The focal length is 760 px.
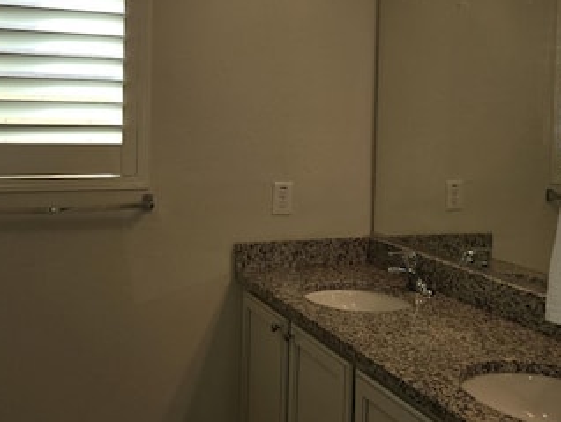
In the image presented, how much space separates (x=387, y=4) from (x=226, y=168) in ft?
2.77

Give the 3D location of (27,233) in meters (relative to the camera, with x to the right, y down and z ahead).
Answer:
(-0.78, 0.07, 2.39)

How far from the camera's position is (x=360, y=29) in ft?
8.98

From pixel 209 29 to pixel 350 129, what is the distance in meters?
0.64

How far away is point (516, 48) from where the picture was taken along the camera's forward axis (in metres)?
2.09

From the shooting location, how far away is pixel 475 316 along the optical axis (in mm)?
2127

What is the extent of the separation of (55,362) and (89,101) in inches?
32.6

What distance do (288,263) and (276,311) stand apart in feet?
1.20

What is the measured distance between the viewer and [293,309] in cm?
217

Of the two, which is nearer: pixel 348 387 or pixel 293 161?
pixel 348 387

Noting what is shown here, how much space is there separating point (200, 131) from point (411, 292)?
88 cm

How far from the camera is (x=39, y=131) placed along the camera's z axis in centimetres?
232

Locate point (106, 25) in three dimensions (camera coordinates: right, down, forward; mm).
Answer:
(-547, -585, 2362)

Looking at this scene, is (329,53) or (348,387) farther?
(329,53)

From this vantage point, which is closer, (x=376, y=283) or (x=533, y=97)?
(x=533, y=97)

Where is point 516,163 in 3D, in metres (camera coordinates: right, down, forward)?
(0.67, -0.14, 2.11)

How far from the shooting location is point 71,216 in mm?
2425

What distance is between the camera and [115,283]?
2507 millimetres

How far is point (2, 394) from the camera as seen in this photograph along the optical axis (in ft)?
8.00

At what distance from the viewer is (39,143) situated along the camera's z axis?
7.63ft

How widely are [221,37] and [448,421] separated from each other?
155 centimetres
